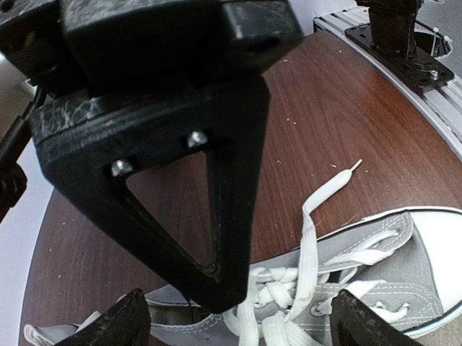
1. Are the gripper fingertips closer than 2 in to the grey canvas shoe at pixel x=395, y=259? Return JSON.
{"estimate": false}
